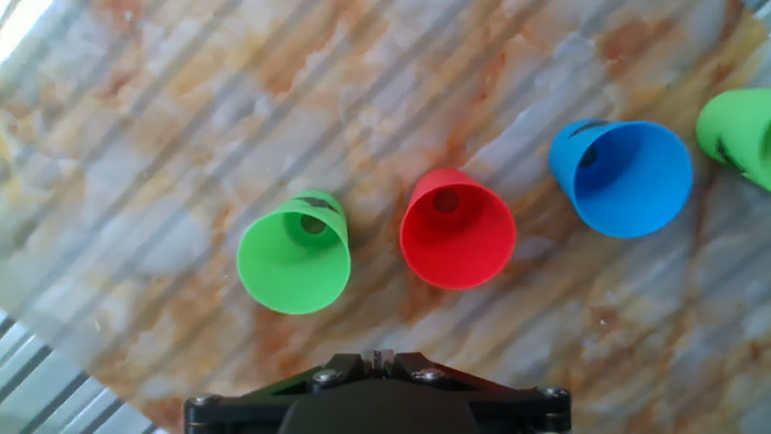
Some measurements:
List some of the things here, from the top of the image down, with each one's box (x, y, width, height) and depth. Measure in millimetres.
1. green cup: [696, 89, 75, 101]; 367 mm
2. blue cup: [549, 121, 145, 116]; 412 mm
3. red cup: [400, 169, 117, 122]; 434 mm
4. green cup: [237, 190, 115, 125]; 426 mm

